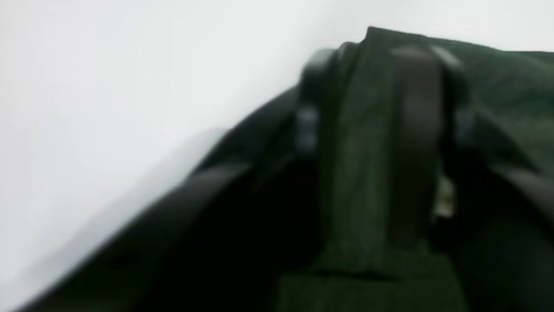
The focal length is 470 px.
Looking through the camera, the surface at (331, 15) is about 17 centimeters away.
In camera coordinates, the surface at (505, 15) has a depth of 18 centimeters.
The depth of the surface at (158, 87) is 17 centimeters.
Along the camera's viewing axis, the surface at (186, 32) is 17 centimeters out.
